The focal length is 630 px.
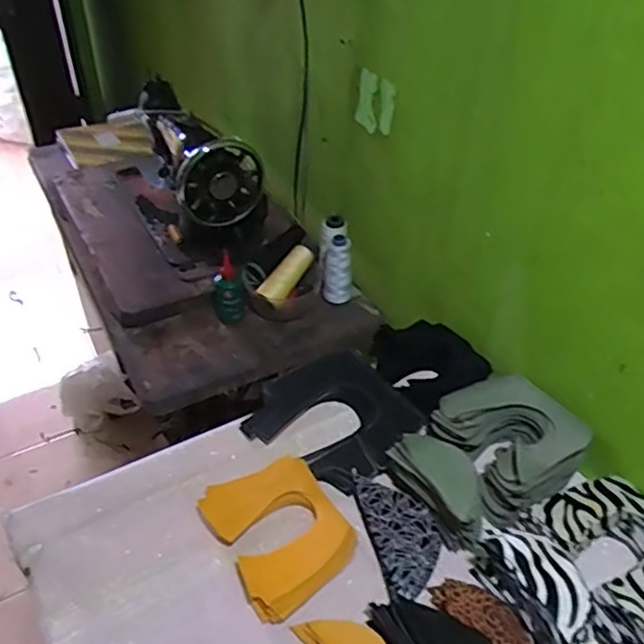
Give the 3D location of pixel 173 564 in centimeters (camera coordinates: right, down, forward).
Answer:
(-16.1, 26.3, 68.4)

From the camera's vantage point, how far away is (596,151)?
625 mm

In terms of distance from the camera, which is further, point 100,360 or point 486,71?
point 100,360

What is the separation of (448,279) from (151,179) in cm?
69.5

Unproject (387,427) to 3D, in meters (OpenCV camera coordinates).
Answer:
(0.083, 0.134, 0.802)

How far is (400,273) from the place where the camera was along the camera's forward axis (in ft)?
3.308

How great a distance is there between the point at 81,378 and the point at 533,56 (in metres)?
1.462

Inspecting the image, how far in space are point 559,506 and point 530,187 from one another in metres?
0.355

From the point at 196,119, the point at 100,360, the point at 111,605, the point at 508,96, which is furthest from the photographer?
the point at 100,360

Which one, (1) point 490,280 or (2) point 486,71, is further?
(1) point 490,280

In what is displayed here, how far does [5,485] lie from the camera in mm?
1706

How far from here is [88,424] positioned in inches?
70.49

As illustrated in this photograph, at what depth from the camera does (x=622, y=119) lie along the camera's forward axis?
589 millimetres

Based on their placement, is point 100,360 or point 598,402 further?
point 100,360

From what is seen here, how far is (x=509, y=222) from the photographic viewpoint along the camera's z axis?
0.765 metres

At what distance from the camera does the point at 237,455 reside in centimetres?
78.3

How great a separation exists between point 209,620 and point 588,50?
67.0cm

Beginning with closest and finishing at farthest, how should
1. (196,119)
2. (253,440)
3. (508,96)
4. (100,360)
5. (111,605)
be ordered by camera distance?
(111,605)
(508,96)
(253,440)
(196,119)
(100,360)

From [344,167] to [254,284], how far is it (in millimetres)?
253

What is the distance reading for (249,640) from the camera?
61.8 centimetres

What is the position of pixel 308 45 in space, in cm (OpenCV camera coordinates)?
(-2.3, -44.8, 102.0)

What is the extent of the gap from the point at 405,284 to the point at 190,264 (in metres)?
0.368

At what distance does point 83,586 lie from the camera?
2.188 feet
